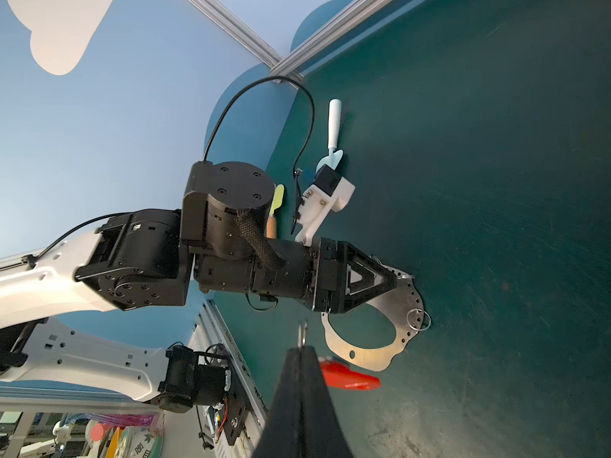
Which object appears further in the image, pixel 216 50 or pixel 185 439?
pixel 216 50

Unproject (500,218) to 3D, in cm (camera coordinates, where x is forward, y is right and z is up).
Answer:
(26.1, 18.9, 1.0)

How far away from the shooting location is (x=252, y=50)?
0.757 metres

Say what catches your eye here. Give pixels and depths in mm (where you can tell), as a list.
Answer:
- silver ring (303, 334)
- plate (366, 356): 327 mm

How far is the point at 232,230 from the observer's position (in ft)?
0.690

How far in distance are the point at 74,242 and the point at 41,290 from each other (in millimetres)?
52

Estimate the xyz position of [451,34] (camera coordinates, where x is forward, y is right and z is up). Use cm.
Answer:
(38.5, 22.1, 27.7)

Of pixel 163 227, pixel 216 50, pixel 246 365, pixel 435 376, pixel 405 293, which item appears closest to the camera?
pixel 163 227

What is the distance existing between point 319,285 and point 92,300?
0.199 metres

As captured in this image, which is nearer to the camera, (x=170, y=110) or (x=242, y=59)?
(x=170, y=110)

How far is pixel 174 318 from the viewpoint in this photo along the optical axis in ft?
2.578

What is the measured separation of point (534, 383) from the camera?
8.31 inches

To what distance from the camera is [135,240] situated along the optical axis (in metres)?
0.208

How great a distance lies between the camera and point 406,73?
17.21 inches

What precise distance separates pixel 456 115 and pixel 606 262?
21.0 cm

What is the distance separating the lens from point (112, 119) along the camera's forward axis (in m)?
0.619

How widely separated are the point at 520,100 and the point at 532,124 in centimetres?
3.5

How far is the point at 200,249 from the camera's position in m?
0.223
